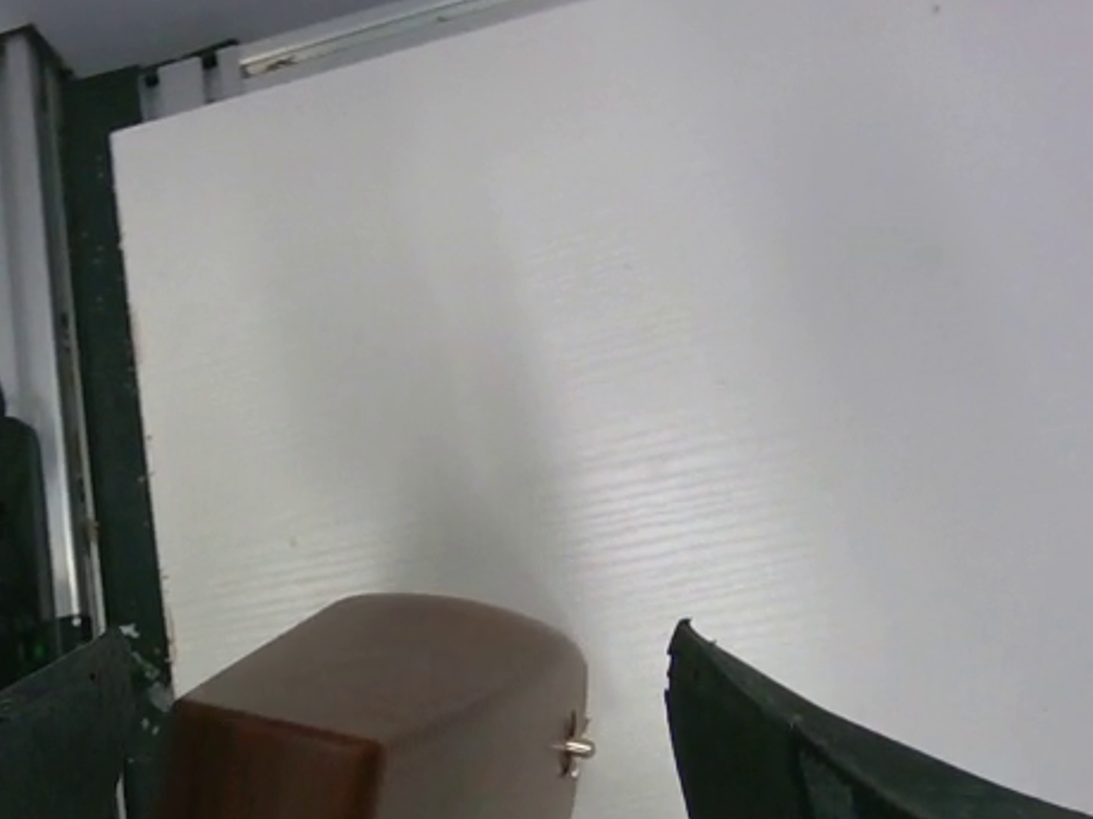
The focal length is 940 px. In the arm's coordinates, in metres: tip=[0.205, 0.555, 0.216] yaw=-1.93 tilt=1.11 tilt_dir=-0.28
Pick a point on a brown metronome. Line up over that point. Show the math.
Brown metronome: at (372, 774)
Spot straight below the gripper: (433, 678)
Gap right in the picture ≈ -0.004 m
Gap up in the picture ≈ -0.018 m
Picture right, in the arm's axes = (cos(yaw), sin(yaw)) = (cos(-1.93), sin(-1.93)) = (-0.352, -0.936)
Picture up, in the arm's axes = (-sin(yaw), cos(yaw)) = (0.936, -0.352)
Move = gap right × picture right + gap up × picture up = -0.004 × (-0.352, -0.936) + (-0.018) × (0.936, -0.352) = (-0.015, 0.010) m
New position = tip + move = (0.205, 0.555) + (-0.015, 0.010) = (0.190, 0.565) m
Length of the move = √((-0.015)² + 0.010²) = 0.018 m
Lined up before moving (within 0.02 m)? 0.018 < 0.02, so yes
